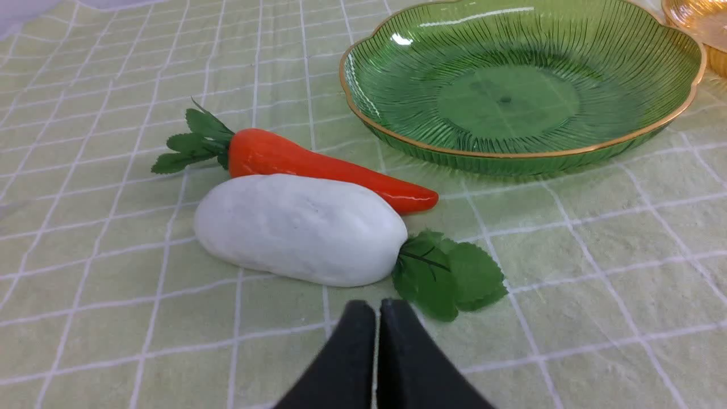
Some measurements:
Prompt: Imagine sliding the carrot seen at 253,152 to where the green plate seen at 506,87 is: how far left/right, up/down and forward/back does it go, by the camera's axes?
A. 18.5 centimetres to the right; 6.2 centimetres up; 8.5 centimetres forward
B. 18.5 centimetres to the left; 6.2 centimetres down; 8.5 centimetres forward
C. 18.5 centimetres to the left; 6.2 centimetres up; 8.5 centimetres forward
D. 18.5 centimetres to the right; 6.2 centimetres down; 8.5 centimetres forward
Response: A. 18.5 centimetres to the right; 6.2 centimetres up; 8.5 centimetres forward

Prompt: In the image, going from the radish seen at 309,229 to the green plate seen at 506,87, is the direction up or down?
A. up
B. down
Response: A. up

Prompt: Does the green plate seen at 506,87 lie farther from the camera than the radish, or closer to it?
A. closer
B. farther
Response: B. farther

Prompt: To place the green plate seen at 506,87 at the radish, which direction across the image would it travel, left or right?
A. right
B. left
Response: B. left

